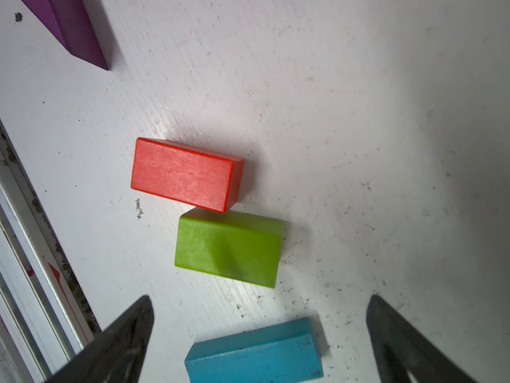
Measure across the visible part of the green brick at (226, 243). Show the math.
True span ≈ 6.1 cm
Endpoints: (177, 234), (279, 254)
Span in the image = √((279 − 177)² + (254 − 234)²) = 104 px
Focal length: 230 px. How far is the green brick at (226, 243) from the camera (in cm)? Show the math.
Depth = focal length × true span ÷ span in the image = 230 × 6.1 ÷ 104 = 13.5 cm
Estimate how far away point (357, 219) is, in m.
0.148
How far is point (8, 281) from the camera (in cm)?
18.8
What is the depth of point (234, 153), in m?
0.155
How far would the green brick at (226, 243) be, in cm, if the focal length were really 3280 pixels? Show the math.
Depth = focal length × true span ÷ span in the image = 3280 × 6.1 ÷ 104 = 192.4 cm
